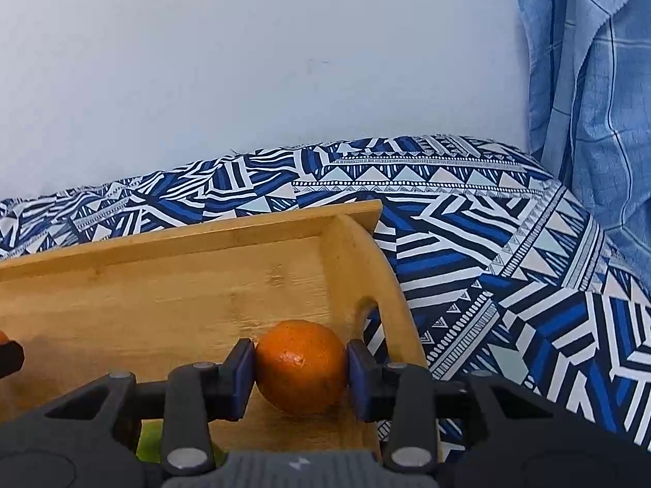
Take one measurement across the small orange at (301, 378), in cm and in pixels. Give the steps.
Real size ~ 3.4 cm
Edge pixels: (301, 320), (301, 414)
Size in pixels = 414 - 320 = 94 px
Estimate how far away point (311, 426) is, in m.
0.163
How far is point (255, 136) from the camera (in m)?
0.436
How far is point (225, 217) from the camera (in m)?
0.315
